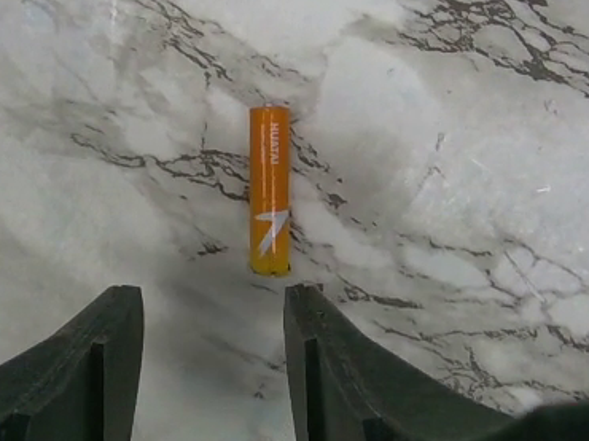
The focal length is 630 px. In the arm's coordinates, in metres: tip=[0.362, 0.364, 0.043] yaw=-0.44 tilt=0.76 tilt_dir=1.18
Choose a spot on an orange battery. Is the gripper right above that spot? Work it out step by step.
Orange battery: pixel (268, 212)
Spot straight below the gripper: (220, 280)
Gap right in the image ~ 0.014 m
Gap up in the image ~ 0.020 m
Image right, in the arm's axes = (cos(yaw), sin(yaw)) = (cos(-0.44), sin(-0.44)) = (0.905, -0.426)
Image up, in the arm's axes = (-sin(yaw), cos(yaw)) = (0.426, 0.905)
Move = gap right * image right + gap up * image up = 0.014 * (0.905, -0.426) + 0.020 * (0.426, 0.905) = (0.021, 0.012) m
Target = tip + move = (0.362, 0.364) + (0.021, 0.012) = (0.383, 0.376) m
Distance to move = sqrt(0.021**2 + 0.012**2) = 0.024 m
Lined up (within 0.02 m)? 0.024 >= 0.02, so no
